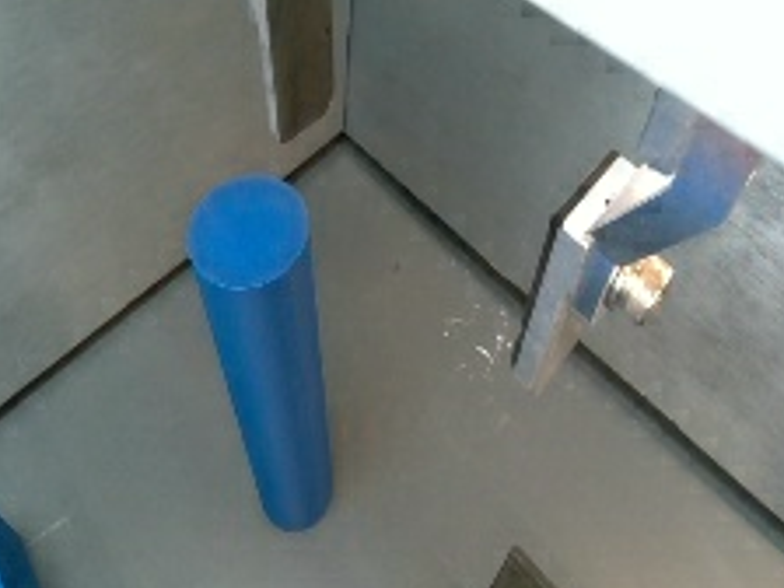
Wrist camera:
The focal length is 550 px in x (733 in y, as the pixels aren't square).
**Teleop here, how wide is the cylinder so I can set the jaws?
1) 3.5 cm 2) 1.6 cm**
1

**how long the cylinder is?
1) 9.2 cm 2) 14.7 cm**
2

